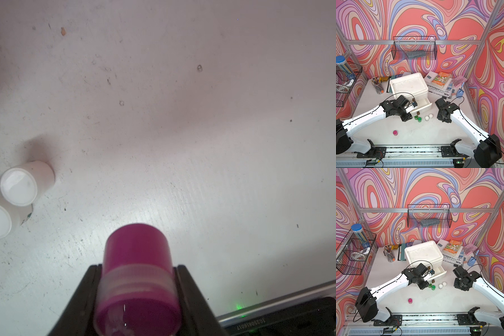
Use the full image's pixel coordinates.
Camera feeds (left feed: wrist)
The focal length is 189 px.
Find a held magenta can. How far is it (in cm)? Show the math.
Pixel: (136, 248)
Endpoints: (100, 280), (174, 280)
Span in pixels = 174 − 100 = 74 px
True span ≈ 3.0 cm
Depth = focal length × true span / span in pixels = 189 × 3.0 / 74 = 7.7 cm
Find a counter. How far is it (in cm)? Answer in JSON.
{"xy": [231, 146], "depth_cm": 18.8}
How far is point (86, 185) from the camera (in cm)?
19.5
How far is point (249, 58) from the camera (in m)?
0.173
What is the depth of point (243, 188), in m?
0.196
